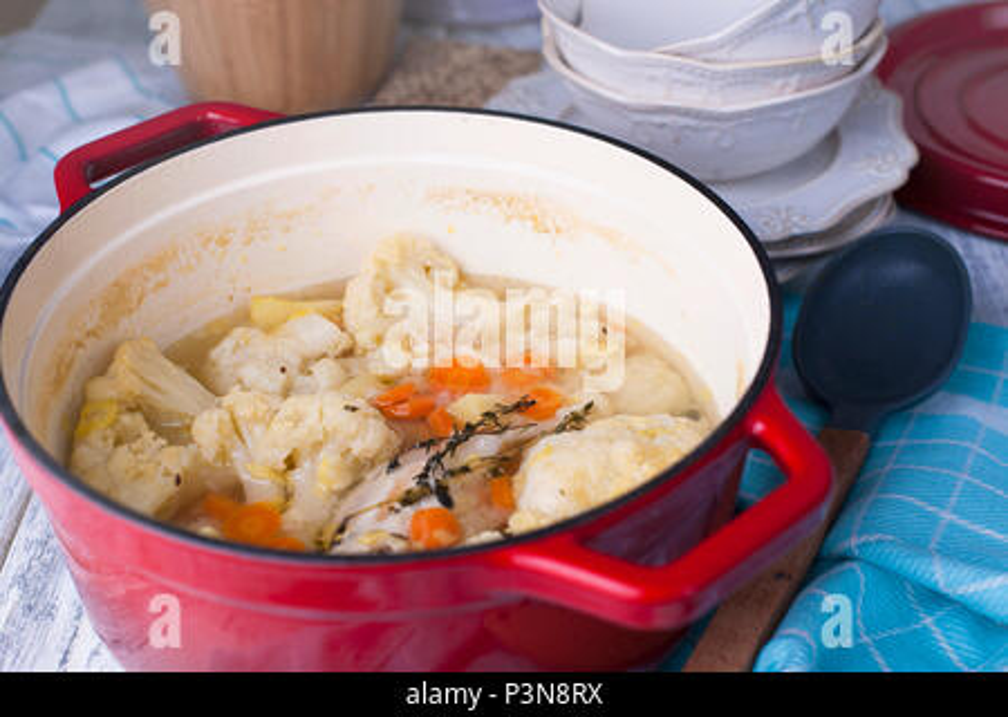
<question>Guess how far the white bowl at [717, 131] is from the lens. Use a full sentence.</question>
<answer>The photo places the white bowl at [717, 131] at a depth of 73.1 cm.</answer>
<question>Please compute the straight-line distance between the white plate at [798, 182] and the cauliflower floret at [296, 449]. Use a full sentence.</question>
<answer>The Euclidean distance from the white plate at [798, 182] to the cauliflower floret at [296, 449] measures 27.9 cm.</answer>
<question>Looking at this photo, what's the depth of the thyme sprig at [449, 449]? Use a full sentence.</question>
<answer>The z-distance from the camera to the thyme sprig at [449, 449] is 61.1 cm.</answer>
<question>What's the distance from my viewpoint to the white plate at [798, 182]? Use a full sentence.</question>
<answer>The range from the camera to the white plate at [798, 182] is 77.7 cm.</answer>
